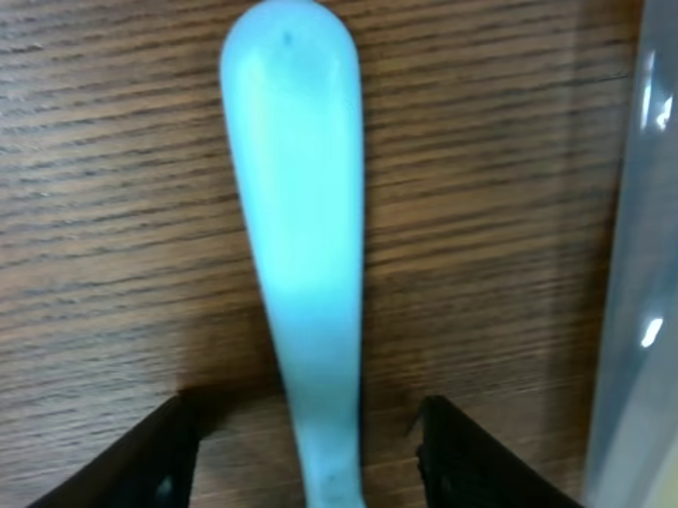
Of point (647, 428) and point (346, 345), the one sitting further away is point (647, 428).
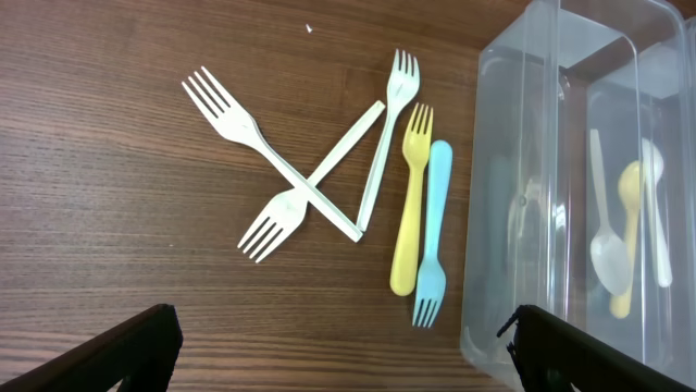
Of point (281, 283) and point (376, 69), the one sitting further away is point (376, 69).
